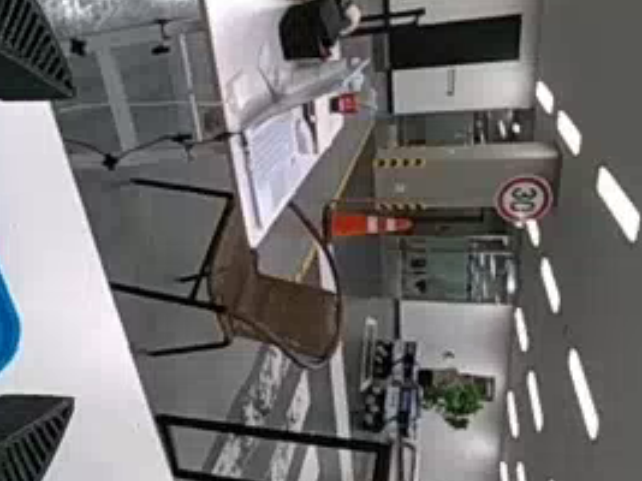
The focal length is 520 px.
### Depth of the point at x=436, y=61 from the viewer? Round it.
Approximately 9.56 m.

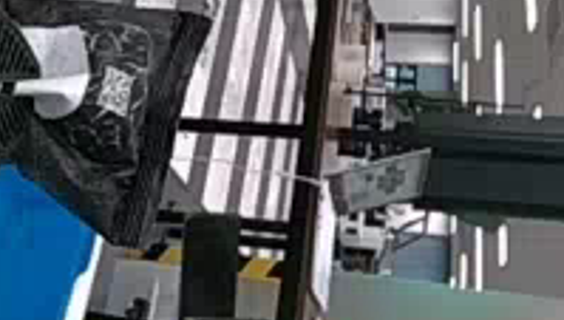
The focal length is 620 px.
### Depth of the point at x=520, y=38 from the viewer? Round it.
Approximately 7.19 m.

